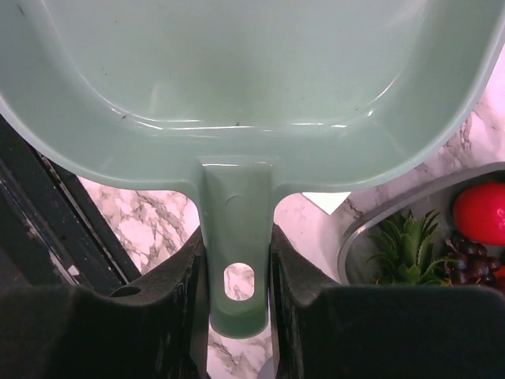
For the handle, the width is 23 millimetres.
The z-distance from the camera to the mint plastic dustpan is 114 millimetres.
